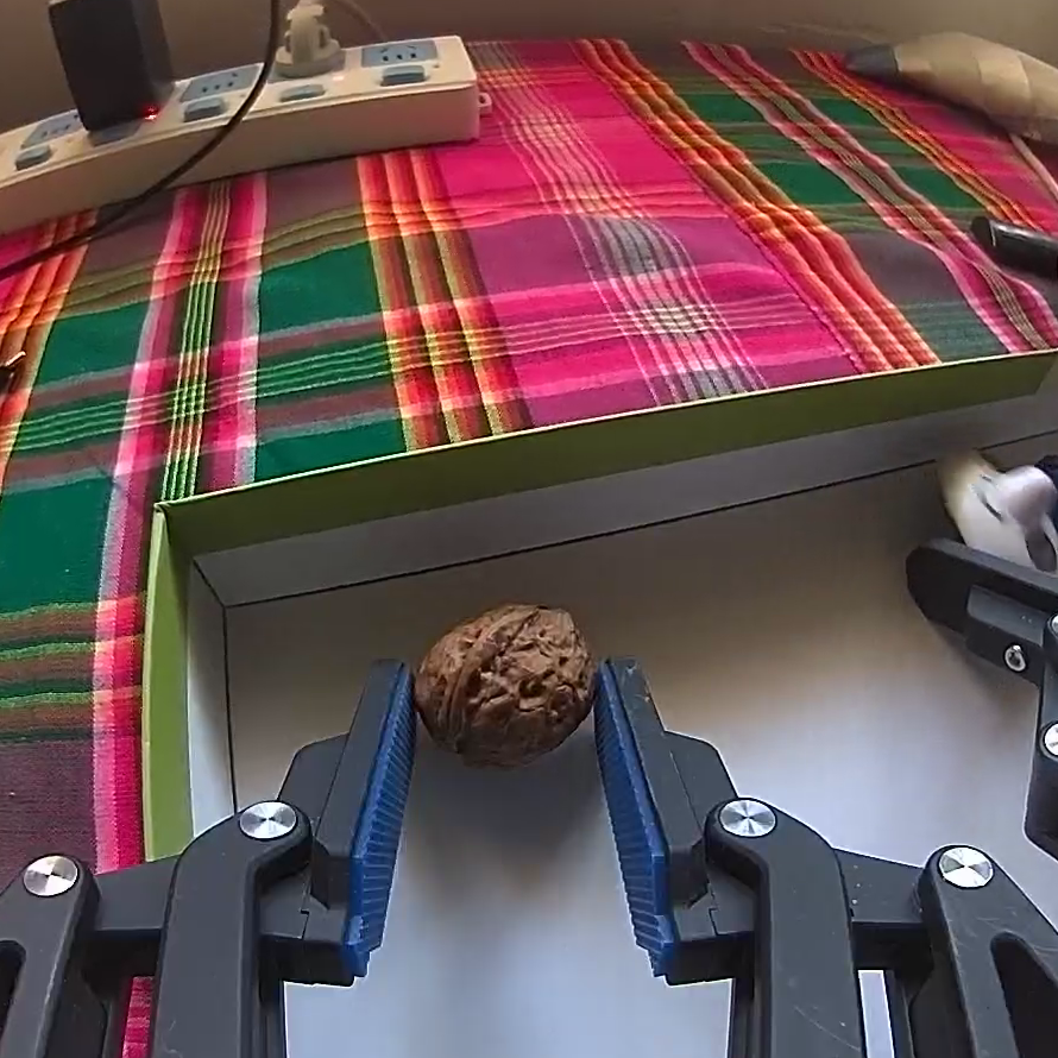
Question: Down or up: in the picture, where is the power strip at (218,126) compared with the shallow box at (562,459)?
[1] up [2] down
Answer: [1]

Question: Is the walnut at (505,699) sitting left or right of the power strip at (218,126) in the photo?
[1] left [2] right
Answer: [2]

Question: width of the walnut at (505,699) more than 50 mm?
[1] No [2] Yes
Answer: [1]

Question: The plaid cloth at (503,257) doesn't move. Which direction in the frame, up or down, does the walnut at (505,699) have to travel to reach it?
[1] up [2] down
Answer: [1]

